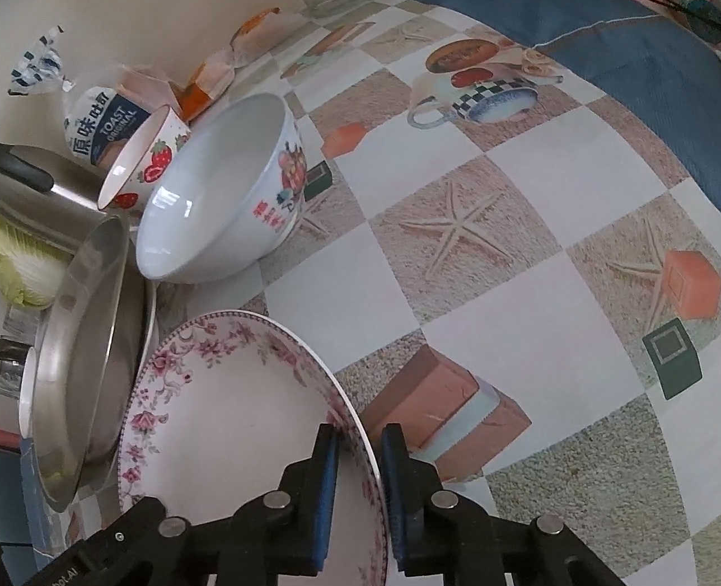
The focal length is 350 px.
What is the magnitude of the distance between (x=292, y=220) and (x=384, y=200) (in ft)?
0.165

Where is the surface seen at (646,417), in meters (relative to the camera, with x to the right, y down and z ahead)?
(0.098, 0.037, 0.080)

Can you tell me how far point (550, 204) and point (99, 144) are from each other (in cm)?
46.1

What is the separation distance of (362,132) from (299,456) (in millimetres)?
176

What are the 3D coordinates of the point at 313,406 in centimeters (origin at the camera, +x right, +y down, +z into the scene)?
(-1.8, 4.4, 12.9)

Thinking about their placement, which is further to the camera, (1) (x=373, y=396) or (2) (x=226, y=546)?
(1) (x=373, y=396)

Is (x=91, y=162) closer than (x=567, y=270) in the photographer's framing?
No

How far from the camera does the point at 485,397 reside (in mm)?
111

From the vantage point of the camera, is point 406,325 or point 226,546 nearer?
point 226,546

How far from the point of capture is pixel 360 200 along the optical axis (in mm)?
170

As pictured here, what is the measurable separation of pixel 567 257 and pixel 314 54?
29.5cm

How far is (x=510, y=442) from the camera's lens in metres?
0.101

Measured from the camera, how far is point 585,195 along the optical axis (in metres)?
0.118

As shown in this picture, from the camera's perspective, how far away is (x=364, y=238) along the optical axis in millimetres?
160

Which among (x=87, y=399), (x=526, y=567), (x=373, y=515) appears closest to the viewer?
(x=526, y=567)

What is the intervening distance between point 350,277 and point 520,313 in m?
0.075

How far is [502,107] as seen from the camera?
152mm

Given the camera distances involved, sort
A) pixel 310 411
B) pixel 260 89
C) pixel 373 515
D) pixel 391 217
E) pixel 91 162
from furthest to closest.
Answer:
pixel 91 162, pixel 260 89, pixel 391 217, pixel 310 411, pixel 373 515

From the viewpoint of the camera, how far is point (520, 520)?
3.45 inches

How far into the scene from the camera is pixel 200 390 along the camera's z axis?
164 millimetres

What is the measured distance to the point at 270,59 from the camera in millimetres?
323

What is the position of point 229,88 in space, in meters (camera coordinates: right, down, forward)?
(-0.152, -0.252, 0.339)

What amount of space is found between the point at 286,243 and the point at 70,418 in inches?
10.30
